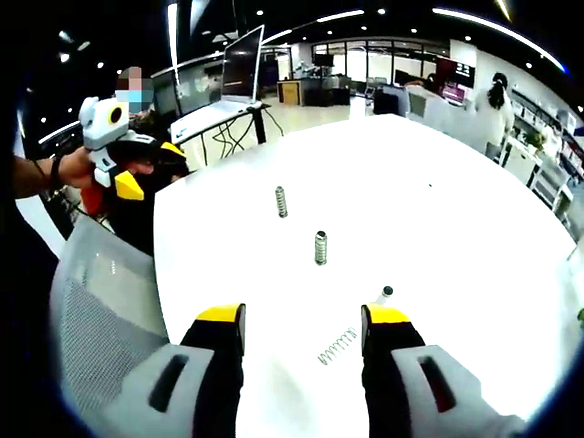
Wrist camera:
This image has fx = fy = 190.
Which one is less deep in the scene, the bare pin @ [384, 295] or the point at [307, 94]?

bare pin @ [384, 295]

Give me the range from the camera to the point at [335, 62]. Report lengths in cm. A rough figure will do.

400

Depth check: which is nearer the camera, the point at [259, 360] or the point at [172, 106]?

point at [259, 360]

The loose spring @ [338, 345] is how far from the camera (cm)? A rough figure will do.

18

